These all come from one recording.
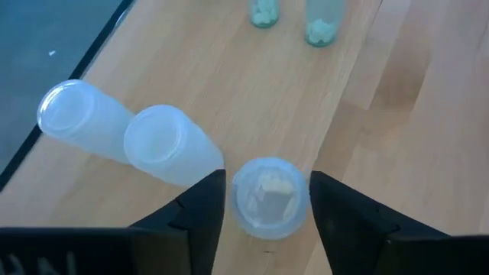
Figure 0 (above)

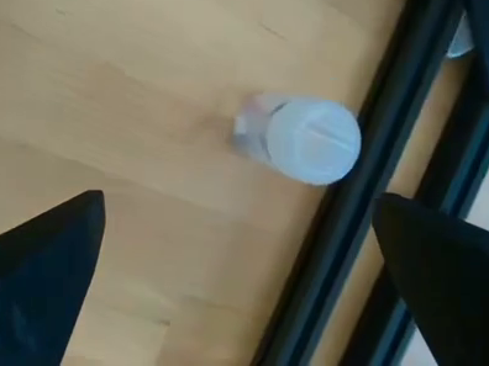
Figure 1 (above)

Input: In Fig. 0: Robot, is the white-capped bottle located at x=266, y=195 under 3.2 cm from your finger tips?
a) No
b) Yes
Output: b
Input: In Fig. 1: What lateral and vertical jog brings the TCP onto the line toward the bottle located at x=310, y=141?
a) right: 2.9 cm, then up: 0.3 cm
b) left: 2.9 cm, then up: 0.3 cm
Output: a
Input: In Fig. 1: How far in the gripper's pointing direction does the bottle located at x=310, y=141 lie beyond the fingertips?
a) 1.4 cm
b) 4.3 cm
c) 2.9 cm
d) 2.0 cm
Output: b
